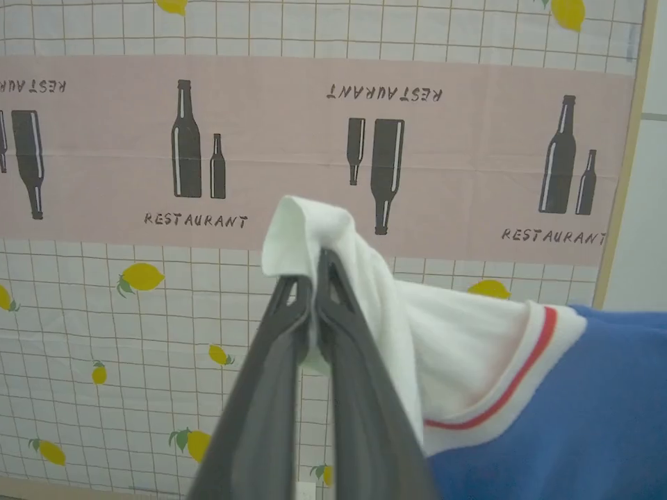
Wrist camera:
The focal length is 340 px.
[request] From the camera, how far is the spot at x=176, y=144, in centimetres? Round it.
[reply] About 51 centimetres
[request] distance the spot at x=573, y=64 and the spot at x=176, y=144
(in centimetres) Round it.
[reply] About 62 centimetres
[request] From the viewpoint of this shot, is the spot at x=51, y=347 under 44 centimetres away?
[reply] No
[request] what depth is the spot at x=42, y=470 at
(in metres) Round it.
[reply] About 0.66 metres
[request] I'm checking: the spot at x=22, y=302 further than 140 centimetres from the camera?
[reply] No
